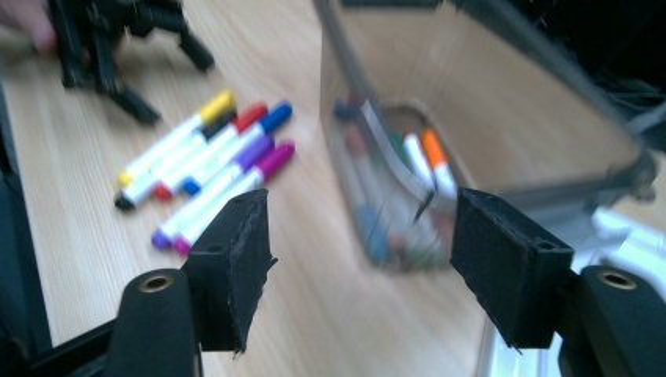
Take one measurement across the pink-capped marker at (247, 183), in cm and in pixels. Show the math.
Actual size ≈ 13.1 cm
Edge pixels: (176, 249), (292, 143)
Apparent size = sqrt((292 - 176)^2 + (249 - 143)^2) = 157 px
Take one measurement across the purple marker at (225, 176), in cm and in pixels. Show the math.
Actual size ≈ 13.2 cm
Edge pixels: (154, 245), (269, 136)
Apparent size = sqrt((269 - 154)^2 + (245 - 136)^2) = 158 px
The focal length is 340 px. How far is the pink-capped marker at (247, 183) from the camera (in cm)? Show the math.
Depth = focal length * actual size / apparent size = 340 * 13.1 / 157 = 28.4 cm
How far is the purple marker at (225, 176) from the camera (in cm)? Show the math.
Depth = focal length * actual size / apparent size = 340 * 13.2 / 158 = 28.4 cm
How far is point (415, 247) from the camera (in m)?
0.23
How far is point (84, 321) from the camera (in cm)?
21.8
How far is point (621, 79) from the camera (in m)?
1.75
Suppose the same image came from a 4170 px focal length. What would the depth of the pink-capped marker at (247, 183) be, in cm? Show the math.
Depth = focal length * actual size / apparent size = 4170 * 13.1 / 157 = 347.9 cm
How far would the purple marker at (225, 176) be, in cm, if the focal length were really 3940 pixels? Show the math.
Depth = focal length * actual size / apparent size = 3940 * 13.2 / 158 = 329.2 cm
